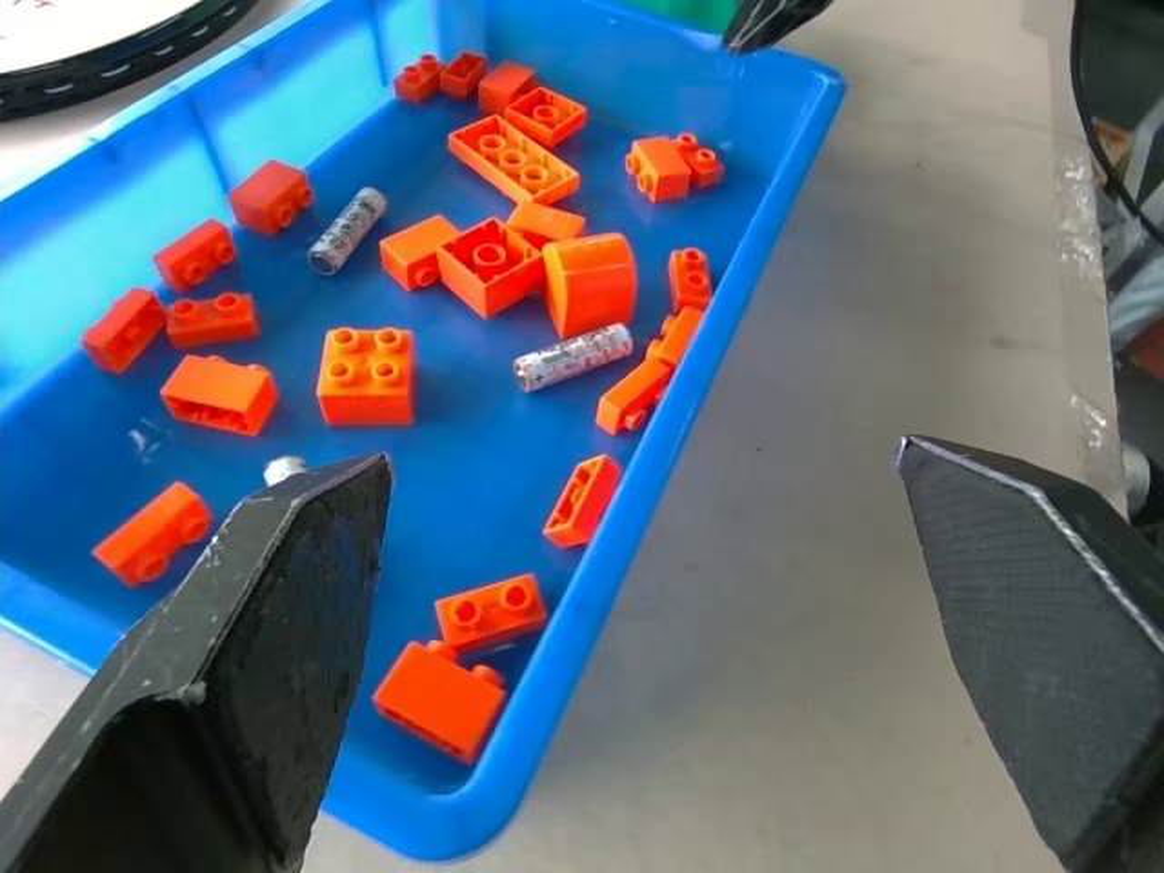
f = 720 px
Determine if the battery at (x=568, y=359) sits right or left of the orange brick at (x=366, y=386) in the picture.
right
Compared with 4.8 centimeters, is the big orange cylinder at (x=592, y=277) wider? Write 1 for yes and 0 for no.
0
Does the big orange cylinder at (x=592, y=277) appear to the left or to the right of the orange brick at (x=366, y=386) in the frame?
right
Does the orange brick at (x=366, y=386) measure less than 7.6 centimeters in width? Write 1 for yes and 0 for no.
1
